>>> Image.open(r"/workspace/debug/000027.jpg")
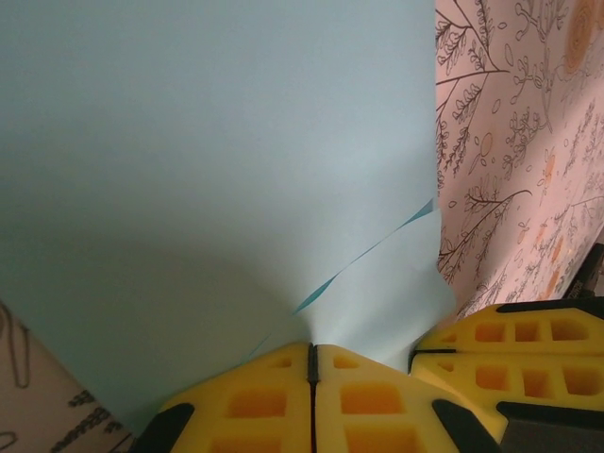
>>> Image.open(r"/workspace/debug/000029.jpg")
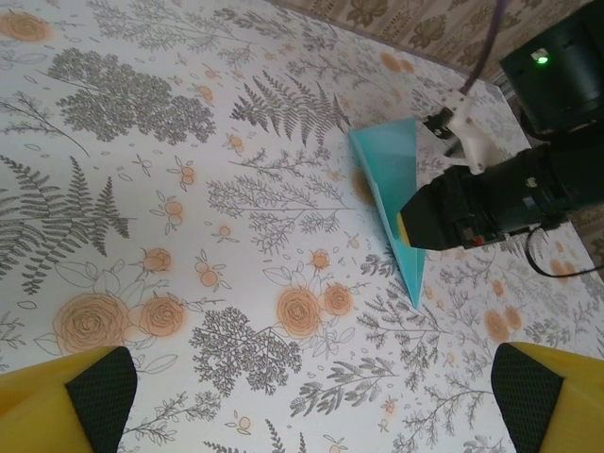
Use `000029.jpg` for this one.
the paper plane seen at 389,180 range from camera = 0.396 m
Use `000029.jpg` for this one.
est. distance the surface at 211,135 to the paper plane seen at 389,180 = 0.189 m
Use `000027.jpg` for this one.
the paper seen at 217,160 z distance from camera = 0.063 m
